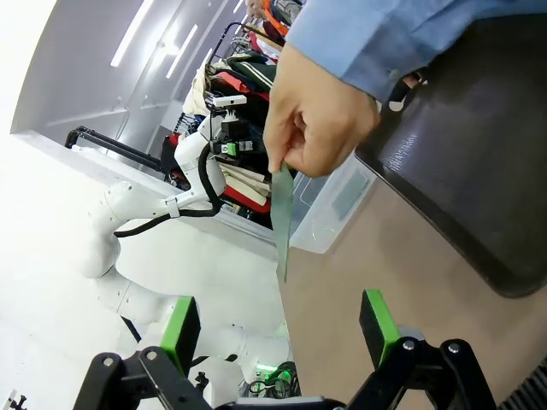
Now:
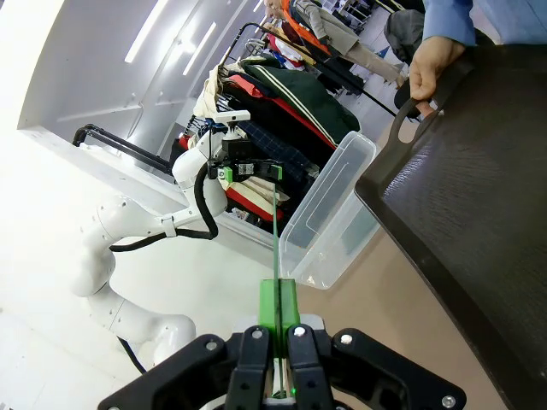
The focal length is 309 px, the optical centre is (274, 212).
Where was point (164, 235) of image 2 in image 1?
[168, 216]
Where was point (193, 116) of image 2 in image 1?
[183, 114]
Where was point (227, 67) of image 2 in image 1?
[214, 66]
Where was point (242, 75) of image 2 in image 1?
[229, 72]
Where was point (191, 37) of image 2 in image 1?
[173, 40]
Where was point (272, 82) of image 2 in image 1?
[258, 77]
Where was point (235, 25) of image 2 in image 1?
[216, 27]
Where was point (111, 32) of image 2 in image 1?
[98, 37]
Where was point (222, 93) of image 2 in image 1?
[210, 90]
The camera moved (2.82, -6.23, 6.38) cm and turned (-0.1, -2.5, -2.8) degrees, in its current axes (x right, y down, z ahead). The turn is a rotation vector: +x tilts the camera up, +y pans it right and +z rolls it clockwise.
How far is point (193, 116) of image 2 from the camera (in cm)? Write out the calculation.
Match in image 1: (183, 114)
Lens distortion: too large to triangulate
Depth ≈ 180.2 cm
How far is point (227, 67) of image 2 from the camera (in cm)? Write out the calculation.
Match in image 1: (214, 66)
Lens distortion: too large to triangulate
Depth ≈ 173.7 cm
